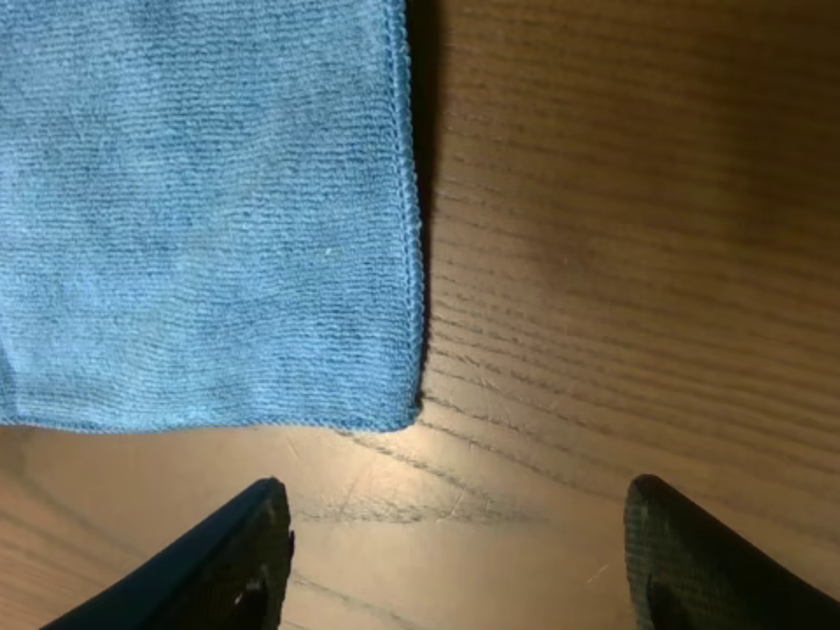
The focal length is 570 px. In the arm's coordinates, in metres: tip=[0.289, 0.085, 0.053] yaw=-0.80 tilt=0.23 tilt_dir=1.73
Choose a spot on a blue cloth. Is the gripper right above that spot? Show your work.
Blue cloth: pixel (158, 216)
Spot straight below the gripper: (497, 370)
Offset right in the image ≈ -0.099 m
Offset up in the image ≈ 0.039 m
Image right, in the arm's axes = (cos(yaw), sin(yaw)) = (cos(-0.80), sin(-0.80)) = (0.697, -0.717)
Image up, in the arm's axes = (-sin(yaw), cos(yaw)) = (0.717, 0.697)
Move = offset right × image right + offset up × image up = -0.099 × (0.697, -0.717) + 0.039 × (0.717, 0.697) = (-0.041, 0.098) m
New position = tip + move = (0.289, 0.085) + (-0.041, 0.098) = (0.248, 0.183) m
Distance to move = √((-0.041)² + 0.098²) = 0.106 m
Lined up (within 0.02 m)? 0.106 ≥ 0.02, so no
